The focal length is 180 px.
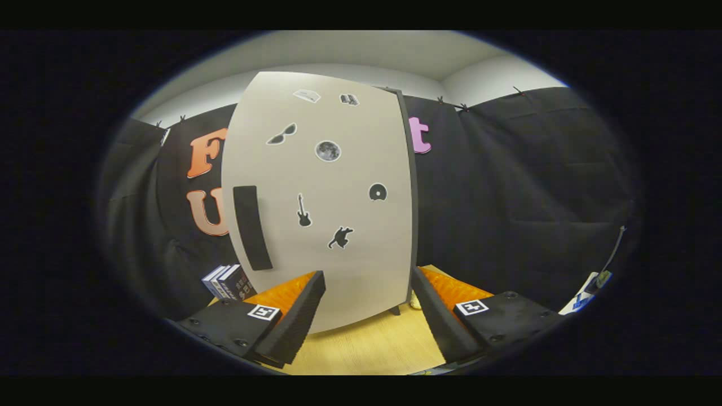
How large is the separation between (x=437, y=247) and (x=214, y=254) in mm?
1239

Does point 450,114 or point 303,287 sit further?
point 450,114

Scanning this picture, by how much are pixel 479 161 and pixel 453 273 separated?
871mm

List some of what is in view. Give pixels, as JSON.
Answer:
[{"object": "pale wood tabletop", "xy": [366, 349]}]

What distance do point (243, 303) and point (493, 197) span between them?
4.058ft

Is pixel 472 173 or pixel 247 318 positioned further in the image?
pixel 472 173

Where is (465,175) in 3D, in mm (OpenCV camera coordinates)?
(628, -255, 1027)

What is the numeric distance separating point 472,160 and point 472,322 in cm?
124.8

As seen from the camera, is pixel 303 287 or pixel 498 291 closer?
pixel 303 287

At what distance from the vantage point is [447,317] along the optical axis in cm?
7.6

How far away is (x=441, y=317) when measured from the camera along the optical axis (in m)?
0.08

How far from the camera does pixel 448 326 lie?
0.07 meters

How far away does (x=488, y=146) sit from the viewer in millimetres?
923

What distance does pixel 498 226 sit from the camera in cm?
91.9

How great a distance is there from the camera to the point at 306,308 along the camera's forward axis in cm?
10.3

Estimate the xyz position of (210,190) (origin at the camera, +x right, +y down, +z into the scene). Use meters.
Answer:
(-0.717, -0.104, 0.630)

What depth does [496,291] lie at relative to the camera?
86.3cm

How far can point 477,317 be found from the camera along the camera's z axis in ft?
0.21
